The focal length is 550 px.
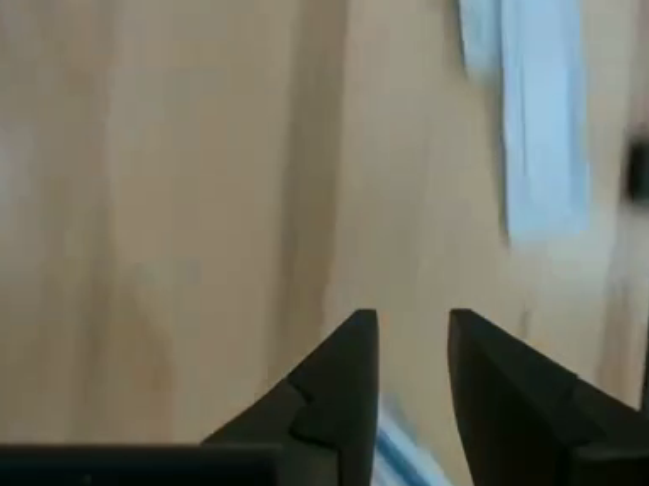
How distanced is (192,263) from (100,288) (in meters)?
0.023

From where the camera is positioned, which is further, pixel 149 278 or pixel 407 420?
pixel 407 420

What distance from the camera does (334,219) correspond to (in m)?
0.160

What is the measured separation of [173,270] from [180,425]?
0.138ft

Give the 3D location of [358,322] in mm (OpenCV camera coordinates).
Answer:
(6, 14, 98)

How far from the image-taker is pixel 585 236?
0.613 feet

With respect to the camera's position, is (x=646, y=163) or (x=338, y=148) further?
(x=646, y=163)

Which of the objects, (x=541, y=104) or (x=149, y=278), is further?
(x=541, y=104)

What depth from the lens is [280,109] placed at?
15.4 cm

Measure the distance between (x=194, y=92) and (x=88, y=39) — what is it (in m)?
0.027

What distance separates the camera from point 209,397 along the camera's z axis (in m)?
0.152

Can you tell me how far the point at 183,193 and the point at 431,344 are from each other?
87 mm

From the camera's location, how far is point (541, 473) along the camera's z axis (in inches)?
2.44

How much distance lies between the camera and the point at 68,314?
141mm

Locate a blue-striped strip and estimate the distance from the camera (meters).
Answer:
(412, 478), 0.170 meters

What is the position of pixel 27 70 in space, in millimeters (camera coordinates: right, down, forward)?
(-71, -41, 136)

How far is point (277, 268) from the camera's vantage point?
0.511 ft

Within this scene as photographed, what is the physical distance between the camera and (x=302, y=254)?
0.158 m
